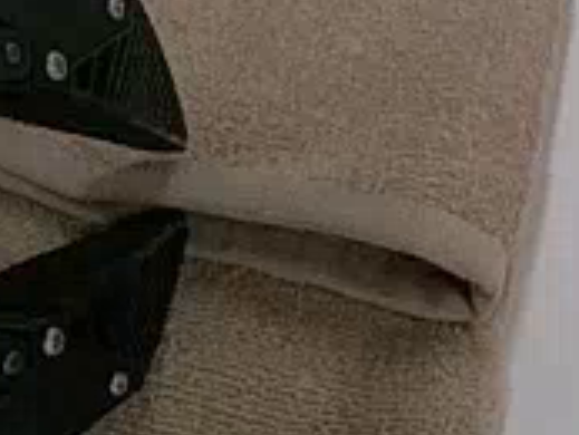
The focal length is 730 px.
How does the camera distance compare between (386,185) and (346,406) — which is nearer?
(346,406)

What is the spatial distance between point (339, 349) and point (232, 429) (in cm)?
3.4

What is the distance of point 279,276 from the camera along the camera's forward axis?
0.681 ft

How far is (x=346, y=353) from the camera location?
0.20m

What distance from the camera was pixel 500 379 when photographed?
19.6cm

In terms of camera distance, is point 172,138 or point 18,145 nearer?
point 172,138

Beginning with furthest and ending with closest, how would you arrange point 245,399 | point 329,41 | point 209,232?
point 329,41, point 209,232, point 245,399

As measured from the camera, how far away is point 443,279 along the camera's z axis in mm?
207

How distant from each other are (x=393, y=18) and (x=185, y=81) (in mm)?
84

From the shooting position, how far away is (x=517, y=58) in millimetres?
266

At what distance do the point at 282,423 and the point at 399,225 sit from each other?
0.06 metres

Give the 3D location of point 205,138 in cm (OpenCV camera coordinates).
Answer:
(-2.4, -2.4, 22.5)

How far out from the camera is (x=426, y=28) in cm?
26.9

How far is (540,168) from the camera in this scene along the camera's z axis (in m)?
0.24

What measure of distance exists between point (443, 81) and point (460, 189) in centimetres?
4.9

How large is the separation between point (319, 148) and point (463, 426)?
9.3 centimetres

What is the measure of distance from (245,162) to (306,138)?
21 millimetres

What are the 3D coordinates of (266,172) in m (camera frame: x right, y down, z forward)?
(-0.006, -0.013, 0.215)

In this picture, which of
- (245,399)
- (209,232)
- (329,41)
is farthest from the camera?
(329,41)

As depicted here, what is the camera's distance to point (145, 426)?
180 millimetres

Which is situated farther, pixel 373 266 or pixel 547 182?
pixel 547 182

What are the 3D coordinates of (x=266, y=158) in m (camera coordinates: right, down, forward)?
(-0.006, -0.017, 0.221)

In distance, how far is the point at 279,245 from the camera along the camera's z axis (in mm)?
211
